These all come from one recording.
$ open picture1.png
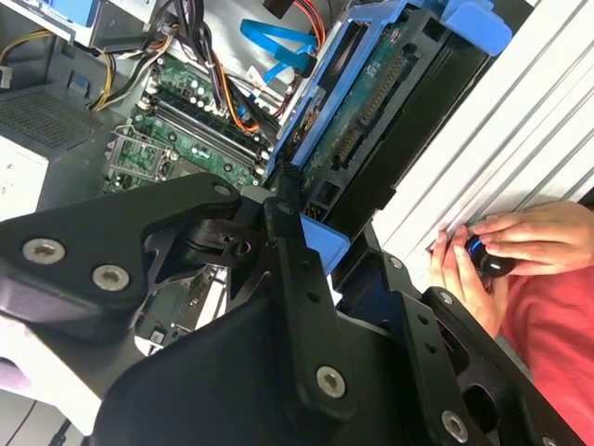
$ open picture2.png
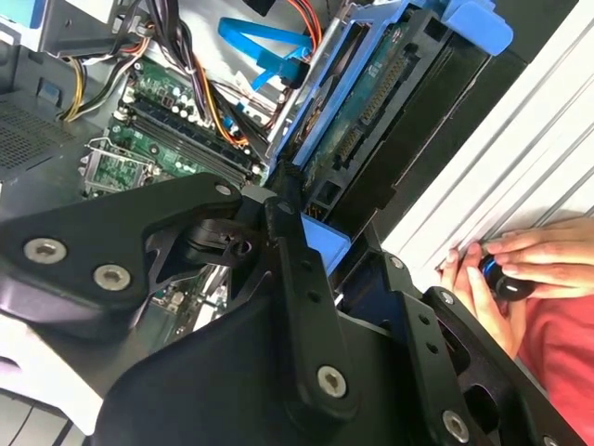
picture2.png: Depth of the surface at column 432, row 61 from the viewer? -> roughly 10.6 cm
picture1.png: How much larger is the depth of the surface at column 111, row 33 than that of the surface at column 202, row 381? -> roughly 22.6 cm
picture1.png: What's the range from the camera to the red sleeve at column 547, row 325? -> roughly 61.8 cm
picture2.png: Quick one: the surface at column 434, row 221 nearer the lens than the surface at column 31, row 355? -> no
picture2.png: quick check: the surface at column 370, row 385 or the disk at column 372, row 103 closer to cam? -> the surface at column 370, row 385
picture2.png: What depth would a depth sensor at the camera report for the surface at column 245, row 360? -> roughly 6.7 cm
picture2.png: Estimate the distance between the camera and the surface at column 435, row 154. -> roughly 22.8 cm
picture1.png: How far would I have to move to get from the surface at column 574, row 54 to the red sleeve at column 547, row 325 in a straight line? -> roughly 43.9 cm
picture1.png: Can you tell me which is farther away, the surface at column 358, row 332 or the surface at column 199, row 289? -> the surface at column 199, row 289
